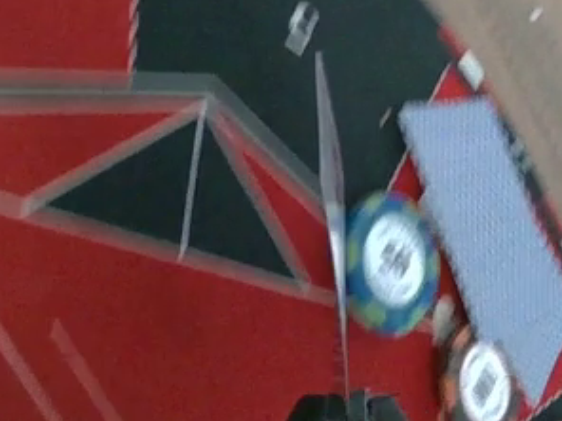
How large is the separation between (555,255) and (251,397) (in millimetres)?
161

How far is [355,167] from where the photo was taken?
0.773 feet

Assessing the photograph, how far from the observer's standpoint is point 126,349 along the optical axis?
17.3 cm

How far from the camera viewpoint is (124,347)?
17.3 centimetres

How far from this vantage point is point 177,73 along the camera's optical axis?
0.197 meters

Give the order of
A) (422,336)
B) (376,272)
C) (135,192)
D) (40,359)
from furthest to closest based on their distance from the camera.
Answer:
(422,336) → (376,272) → (135,192) → (40,359)

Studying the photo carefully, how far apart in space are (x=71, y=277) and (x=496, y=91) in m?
0.205

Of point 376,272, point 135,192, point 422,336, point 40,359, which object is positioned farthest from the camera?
point 422,336

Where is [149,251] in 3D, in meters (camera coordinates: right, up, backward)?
(-0.031, -0.010, -0.181)

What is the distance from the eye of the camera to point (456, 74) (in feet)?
0.938

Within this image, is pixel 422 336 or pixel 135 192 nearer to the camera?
pixel 135 192

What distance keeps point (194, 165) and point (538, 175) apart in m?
0.179

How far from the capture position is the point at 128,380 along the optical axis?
0.564ft

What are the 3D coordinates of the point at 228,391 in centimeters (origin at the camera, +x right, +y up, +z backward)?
(-1.3, -4.5, -18.9)

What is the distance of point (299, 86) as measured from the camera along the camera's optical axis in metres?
0.226

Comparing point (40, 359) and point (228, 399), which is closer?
point (40, 359)

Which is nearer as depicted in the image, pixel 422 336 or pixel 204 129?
pixel 204 129

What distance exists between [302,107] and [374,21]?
0.055 m

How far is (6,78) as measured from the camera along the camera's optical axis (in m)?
0.166

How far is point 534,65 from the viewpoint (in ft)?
1.092

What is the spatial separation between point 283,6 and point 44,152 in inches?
3.73

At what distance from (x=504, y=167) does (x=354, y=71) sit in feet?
0.266

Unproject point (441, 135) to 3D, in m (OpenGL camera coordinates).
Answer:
(0.058, 0.027, -0.263)
